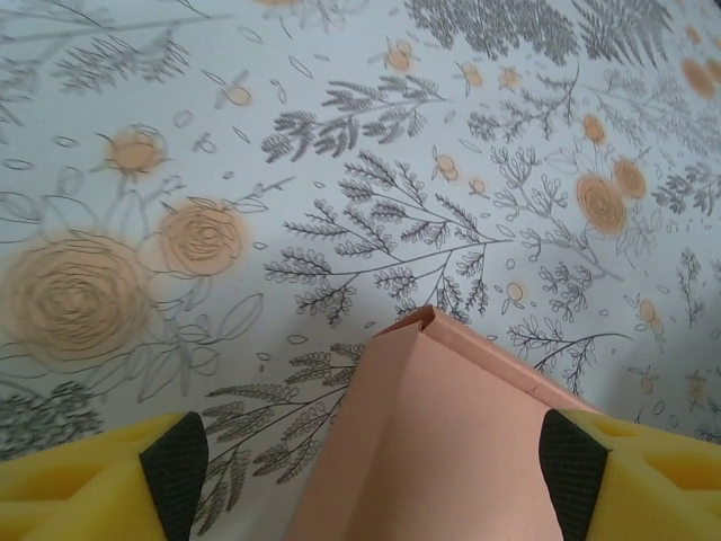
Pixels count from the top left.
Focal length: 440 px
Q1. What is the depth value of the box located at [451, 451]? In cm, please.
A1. 12.1 centimeters

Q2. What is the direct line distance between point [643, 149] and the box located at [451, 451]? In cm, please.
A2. 27.2 centimeters

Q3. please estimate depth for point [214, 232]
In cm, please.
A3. 15.6 centimeters

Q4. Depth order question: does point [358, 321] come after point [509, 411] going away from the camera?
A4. yes

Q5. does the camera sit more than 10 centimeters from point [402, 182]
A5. yes

